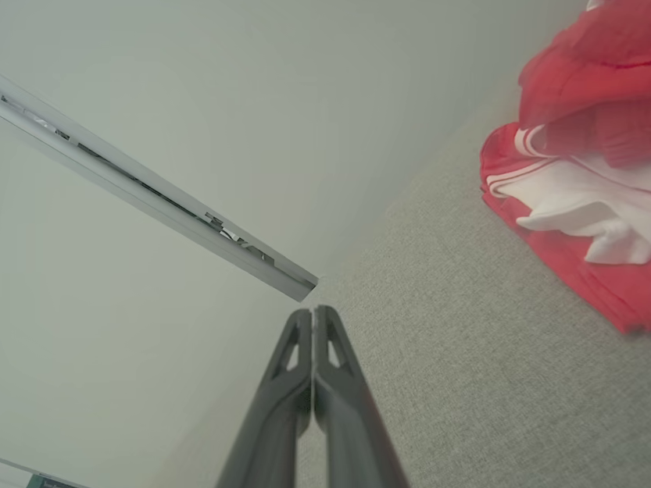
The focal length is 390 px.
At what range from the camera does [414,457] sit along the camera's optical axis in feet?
0.663

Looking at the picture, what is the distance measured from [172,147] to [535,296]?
63.5cm

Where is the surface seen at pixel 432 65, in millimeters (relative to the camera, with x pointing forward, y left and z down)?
(637, -166, -278)

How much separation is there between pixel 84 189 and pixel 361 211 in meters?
0.508

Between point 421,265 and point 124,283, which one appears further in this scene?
point 124,283

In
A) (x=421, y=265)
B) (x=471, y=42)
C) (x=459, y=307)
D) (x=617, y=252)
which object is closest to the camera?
(x=617, y=252)

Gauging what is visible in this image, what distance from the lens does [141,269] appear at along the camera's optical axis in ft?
2.471

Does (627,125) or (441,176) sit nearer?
(627,125)

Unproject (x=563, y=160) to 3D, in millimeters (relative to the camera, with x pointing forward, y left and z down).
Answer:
(225, -133, -47)

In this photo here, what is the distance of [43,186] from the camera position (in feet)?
2.245

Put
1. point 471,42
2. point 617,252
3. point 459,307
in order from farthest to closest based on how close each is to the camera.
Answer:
1. point 471,42
2. point 459,307
3. point 617,252

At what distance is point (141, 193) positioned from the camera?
0.707 metres

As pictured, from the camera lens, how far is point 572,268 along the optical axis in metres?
0.197

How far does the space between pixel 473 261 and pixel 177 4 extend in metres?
0.593

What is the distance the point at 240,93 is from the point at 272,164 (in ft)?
0.401

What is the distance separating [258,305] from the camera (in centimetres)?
79.4

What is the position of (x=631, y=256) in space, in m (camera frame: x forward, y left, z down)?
(0.175, -0.137, 0.006)

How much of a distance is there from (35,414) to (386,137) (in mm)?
1047

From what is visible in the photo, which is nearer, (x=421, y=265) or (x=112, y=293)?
(x=421, y=265)

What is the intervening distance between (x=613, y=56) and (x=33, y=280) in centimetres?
93.3

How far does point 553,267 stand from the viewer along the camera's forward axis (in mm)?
206

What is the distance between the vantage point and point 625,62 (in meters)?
0.187

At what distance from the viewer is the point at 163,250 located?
2.430 ft
